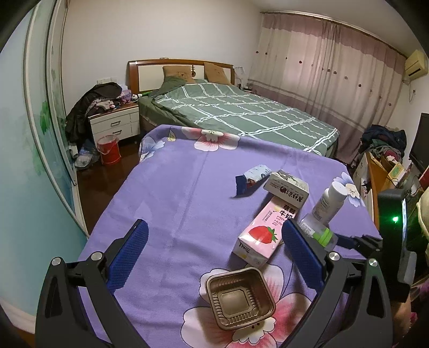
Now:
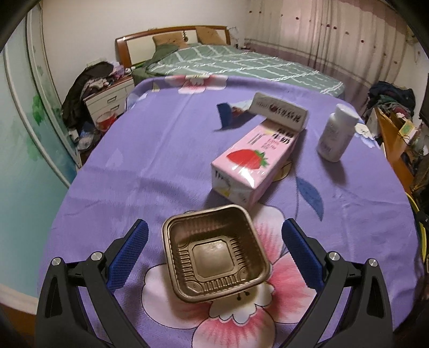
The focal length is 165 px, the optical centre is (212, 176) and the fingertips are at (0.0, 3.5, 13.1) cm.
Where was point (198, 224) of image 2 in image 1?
[226, 280]
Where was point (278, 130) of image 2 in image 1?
[284, 206]
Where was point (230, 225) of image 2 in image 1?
[246, 279]
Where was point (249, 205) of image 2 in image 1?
[260, 266]
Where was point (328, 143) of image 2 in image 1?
[320, 213]
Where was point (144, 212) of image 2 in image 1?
[179, 267]
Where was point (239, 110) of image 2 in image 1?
[253, 182]
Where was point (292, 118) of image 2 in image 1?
[296, 199]
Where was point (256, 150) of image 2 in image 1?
[269, 227]
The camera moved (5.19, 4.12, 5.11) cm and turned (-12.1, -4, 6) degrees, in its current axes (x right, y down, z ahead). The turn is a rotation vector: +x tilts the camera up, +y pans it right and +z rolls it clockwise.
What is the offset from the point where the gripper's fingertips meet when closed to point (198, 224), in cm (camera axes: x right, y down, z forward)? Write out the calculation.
In image 1: (226, 280)
Lens distortion: too large to triangulate
Depth by eye: about 13.4 cm
Right of the camera: about -1.1 cm
Down from the camera: about 4.1 cm
From the fingertips = (right, down, depth) - fingertips = (-1.1, 4.1, 13.4) - (0.0, 3.5, 13.1) = (-1.1, 0.6, 0.3) cm
If I closed now, would that point be between the fingertips? yes
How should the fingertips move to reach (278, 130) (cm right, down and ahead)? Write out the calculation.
In image 1: (284, 206)
Lens distortion: too large to triangulate
Depth by eye: about 18.5 cm
Right of the camera: about 8.1 cm
Down from the camera: about -5.7 cm
From the fingertips = (right, down, depth) - fingertips = (8.1, -5.7, 18.5) - (0.0, 3.5, 13.1) = (8.1, -9.2, 5.4) cm
If I closed now, would that point be between the fingertips? no
